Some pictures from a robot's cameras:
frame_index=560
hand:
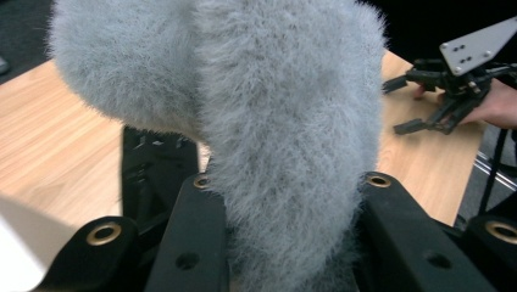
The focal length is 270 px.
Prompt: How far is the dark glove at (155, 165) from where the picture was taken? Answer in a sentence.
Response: The depth is 32.5 cm.

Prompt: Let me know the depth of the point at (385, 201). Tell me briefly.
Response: Looks like 6.9 cm.

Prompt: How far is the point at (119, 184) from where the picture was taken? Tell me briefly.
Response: Maybe 32.1 cm.

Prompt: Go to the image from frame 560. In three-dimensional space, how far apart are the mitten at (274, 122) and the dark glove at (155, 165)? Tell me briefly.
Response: Best guess: 29.1 cm.

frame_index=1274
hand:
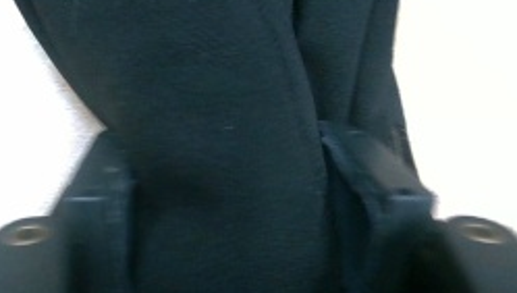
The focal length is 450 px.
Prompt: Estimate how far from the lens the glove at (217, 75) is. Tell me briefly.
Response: Around 8.9 cm.

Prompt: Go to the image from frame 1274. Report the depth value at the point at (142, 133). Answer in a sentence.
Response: It's roughly 8.9 cm from the lens.

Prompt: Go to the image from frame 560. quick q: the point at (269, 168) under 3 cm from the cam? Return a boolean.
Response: False

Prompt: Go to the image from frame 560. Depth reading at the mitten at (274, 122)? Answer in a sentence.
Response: It's about 6.6 cm away.

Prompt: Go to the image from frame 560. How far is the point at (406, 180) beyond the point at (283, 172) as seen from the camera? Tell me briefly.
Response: 31.4 cm.

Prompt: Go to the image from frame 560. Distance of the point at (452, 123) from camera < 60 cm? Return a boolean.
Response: True

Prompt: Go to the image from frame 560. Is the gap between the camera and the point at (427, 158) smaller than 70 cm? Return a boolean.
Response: True

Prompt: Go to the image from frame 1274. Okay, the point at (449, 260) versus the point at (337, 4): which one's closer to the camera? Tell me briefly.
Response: The point at (449, 260), I think.

